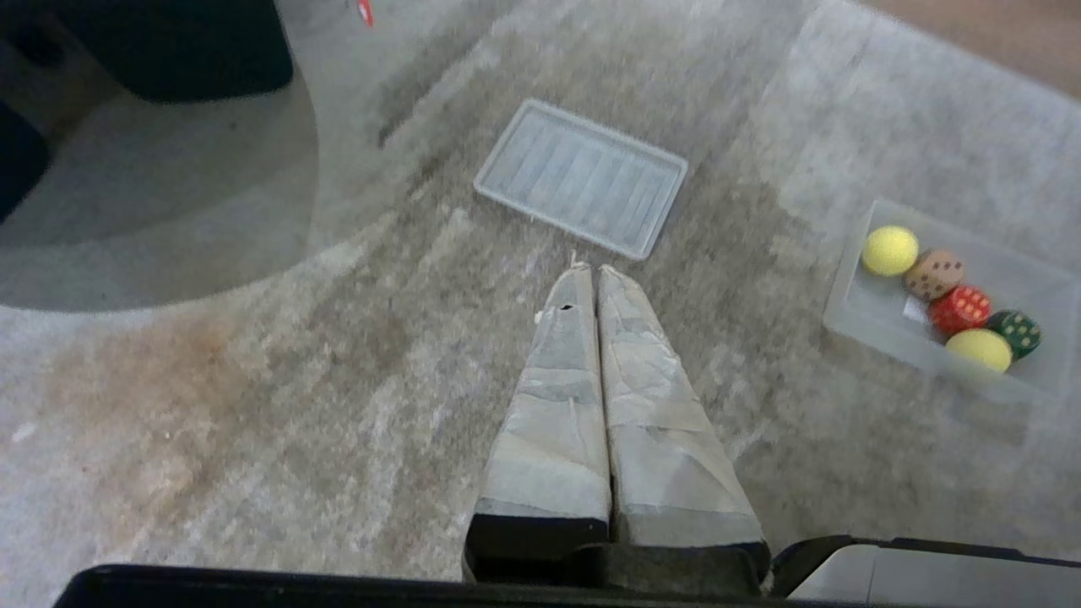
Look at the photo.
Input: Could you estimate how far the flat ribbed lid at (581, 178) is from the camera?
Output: Around 80.0 cm.
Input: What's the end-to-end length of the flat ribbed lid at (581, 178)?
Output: It measures roughly 27.5 cm.
